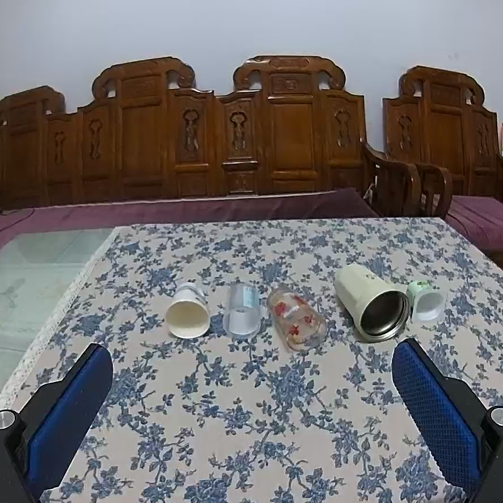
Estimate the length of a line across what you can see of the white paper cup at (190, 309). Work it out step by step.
Real span ≈ 6.5 cm
Endpoints: (167, 309), (208, 309)
Span in pixels = 208 - 167 = 41 px
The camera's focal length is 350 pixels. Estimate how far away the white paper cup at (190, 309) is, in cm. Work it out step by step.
Depth = focal length · real span / span in pixels = 350 · 6.5 / 41 = 55.5 cm
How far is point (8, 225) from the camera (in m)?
1.353
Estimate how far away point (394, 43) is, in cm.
141.9
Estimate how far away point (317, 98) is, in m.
1.506
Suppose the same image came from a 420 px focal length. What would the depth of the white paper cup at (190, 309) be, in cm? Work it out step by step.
Depth = focal length · real span / span in pixels = 420 · 6.5 / 41 = 66.6 cm
